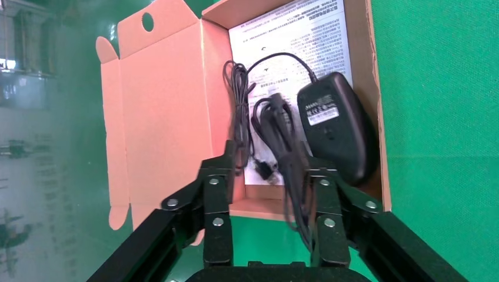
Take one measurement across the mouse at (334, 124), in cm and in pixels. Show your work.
Physical size ≈ 9.5 cm
Endpoints: (313, 82), (362, 180)
Apparent size = √((362 - 313)² + (180 - 82)²) = 110 px
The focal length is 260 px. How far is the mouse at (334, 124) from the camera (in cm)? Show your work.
Distance = focal length × physical size / apparent size = 260 × 9.5 / 110 = 22.5 cm
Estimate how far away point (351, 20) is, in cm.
24.0
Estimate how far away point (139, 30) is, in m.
0.368
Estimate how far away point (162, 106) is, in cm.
34.9
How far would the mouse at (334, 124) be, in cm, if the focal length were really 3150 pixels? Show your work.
Distance = focal length × physical size / apparent size = 3150 × 9.5 / 110 = 272.0 cm
